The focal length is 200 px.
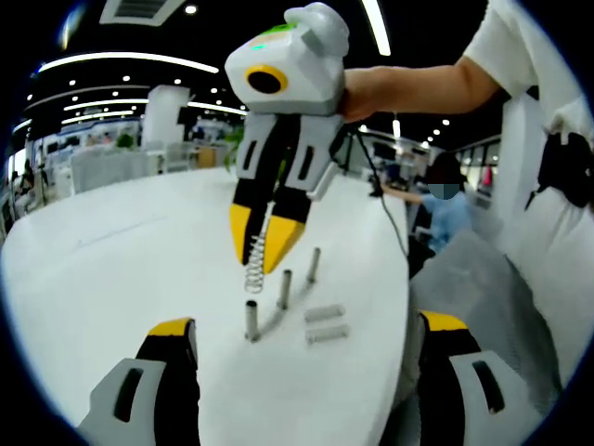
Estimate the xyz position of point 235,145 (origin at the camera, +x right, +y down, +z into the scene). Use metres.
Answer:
(-0.288, -0.346, 0.746)

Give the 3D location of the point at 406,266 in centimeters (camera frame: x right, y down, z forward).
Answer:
(24.0, 9.0, 40.6)

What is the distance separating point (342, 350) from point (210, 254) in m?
0.27

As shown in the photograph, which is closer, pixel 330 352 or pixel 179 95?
pixel 330 352

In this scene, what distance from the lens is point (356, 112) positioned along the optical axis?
15.7 centimetres

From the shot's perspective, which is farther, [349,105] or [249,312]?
[249,312]

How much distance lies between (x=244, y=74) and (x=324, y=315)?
0.870 feet

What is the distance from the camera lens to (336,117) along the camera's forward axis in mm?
125

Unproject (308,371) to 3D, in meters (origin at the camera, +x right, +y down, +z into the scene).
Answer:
(0.005, 0.148, 0.164)

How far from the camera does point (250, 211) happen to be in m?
0.14

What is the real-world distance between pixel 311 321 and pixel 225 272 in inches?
6.05

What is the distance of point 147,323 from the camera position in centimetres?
15.9

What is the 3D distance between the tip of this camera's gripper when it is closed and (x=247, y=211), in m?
0.09

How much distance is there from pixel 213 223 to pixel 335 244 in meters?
0.29

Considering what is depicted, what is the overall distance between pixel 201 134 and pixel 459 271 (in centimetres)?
619.5

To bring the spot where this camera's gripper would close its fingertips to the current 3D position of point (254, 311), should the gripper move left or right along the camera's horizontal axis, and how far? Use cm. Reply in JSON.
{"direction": "left", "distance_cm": 5.0}

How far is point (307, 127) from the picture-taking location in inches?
5.20

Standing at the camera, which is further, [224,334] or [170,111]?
[170,111]

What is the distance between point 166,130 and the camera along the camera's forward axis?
396.1 centimetres

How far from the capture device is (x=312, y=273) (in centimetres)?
30.7

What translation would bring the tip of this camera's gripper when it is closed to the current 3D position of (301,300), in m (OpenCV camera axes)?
(-0.007, 0.045, 0.152)

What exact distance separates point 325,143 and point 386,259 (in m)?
0.36

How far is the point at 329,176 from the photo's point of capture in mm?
135

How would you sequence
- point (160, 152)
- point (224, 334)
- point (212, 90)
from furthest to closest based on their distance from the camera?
point (212, 90)
point (160, 152)
point (224, 334)

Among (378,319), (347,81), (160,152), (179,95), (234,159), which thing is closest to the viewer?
(347,81)

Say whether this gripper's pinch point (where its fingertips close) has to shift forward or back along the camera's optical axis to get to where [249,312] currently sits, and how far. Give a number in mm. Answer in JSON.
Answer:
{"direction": "forward", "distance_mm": 55}

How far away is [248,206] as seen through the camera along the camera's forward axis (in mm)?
146
